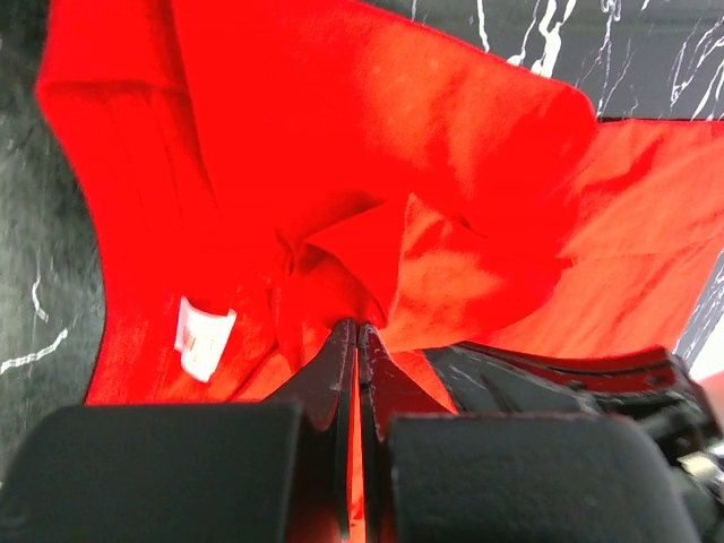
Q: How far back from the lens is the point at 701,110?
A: 334mm
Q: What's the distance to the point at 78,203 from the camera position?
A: 139mm
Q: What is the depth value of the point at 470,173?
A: 215mm
